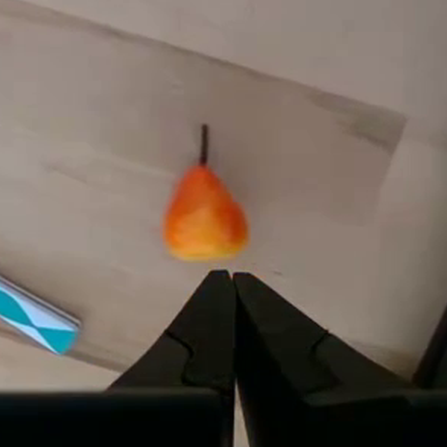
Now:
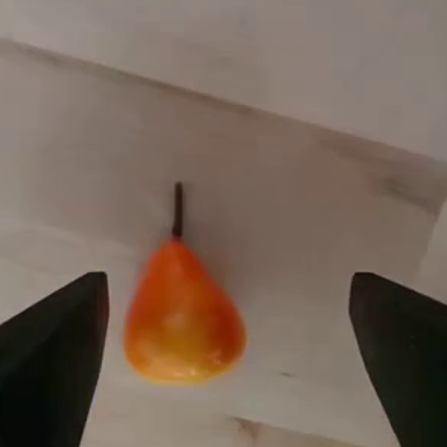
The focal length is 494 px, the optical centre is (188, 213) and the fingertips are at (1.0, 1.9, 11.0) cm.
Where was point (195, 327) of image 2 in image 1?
[213, 221]
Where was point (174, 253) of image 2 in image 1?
[200, 174]
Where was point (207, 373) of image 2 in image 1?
[221, 252]
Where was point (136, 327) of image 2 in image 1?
[172, 222]
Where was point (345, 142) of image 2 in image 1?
[324, 97]
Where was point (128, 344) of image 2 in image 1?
[166, 232]
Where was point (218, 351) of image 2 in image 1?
[229, 236]
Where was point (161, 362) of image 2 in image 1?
[189, 243]
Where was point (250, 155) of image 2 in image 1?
[256, 105]
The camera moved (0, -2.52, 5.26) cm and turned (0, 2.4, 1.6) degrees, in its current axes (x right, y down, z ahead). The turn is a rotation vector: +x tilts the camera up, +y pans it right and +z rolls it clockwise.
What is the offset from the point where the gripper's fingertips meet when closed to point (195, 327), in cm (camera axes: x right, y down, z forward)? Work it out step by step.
Match in image 1: (213, 221)
Lens distortion: small
Without the rotation = (213, 221) rotated by (0, -2.4, -1.6) degrees = (193, 221)
Shift in y = 221 - 327 = -106 px
Pixels from centre = 221 - 213 = 8 px
Depth = (focal length * move down - pixels from centre * move ahead) / shift = (494 * (-2.52) - 8 * 5.26) / (-106) = (-1244.88 - 42.08) / (-106) = -1286.96 / (-106) = 12.1 cm
Right of the camera = (x - centre x) * depth / focal length = (195 - 188) * 12.1 / 494 = 0.2 cm
Down from the camera = (y - centre y) * depth / focal length = (327 - 213) * 12.1 / 494 = 2.8 cm
Offset = (right, down, depth) - fingertips = (0.2, 2.8, 12.1) - (1.0, 1.9, 11.0) = (-0.8, 0.9, 1.1) cm
Between the fingers? maybe
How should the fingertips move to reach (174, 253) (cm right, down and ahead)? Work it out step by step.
Match in image 1: (200, 174)
Lens distortion: small
Without the rotation = (200, 174) rotated by (0, -2.4, -1.6) degrees = (178, 174)
Shift in y = 174 - 253 = -79 px
Pixels from centre = 174 - 213 = -39 px
Depth = (focal length * move down - pixels from centre * move ahead) / shift = (494 * (-2.52) - (-39) * 5.26) / (-79) = (-1244.88 - (-205.14)) / (-79) = -1039.74 / (-79) = 13.2 cm
Right of the camera = (x - centre x) * depth / focal length = (174 - 188) * 13.2 / 494 = -0.4 cm
Down from the camera = (y - centre y) * depth / focal length = (253 - 213) * 13.2 / 494 = 1.1 cm
Offset = (right, down, depth) - fingertips = (-0.4, 1.1, 13.2) - (1.0, 1.9, 11.0) = (-1.4, -0.8, 2.2) cm
Between the fingers? no
